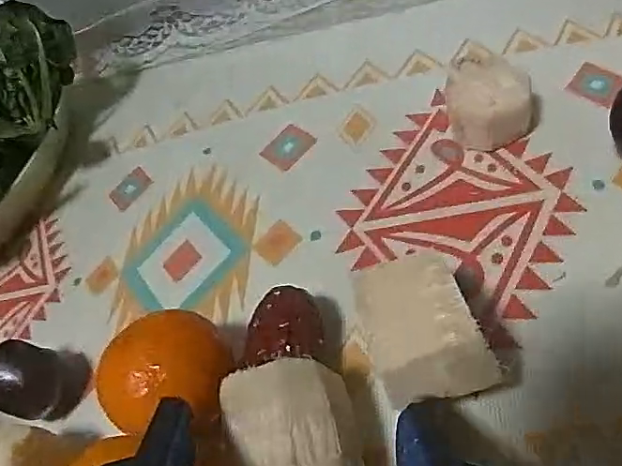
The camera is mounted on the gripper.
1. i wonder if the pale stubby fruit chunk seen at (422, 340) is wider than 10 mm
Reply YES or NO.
YES
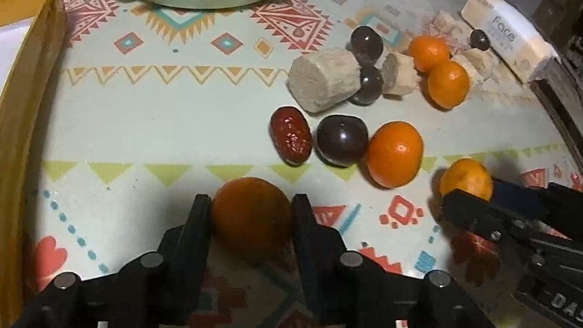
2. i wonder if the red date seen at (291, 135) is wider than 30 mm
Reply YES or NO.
NO
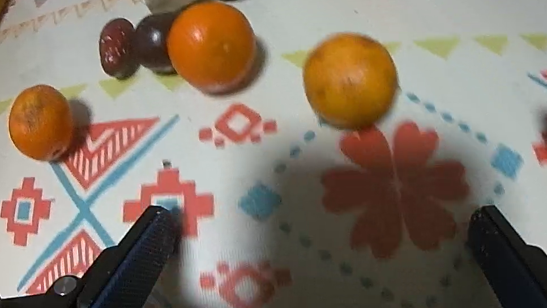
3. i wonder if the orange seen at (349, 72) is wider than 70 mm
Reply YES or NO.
NO
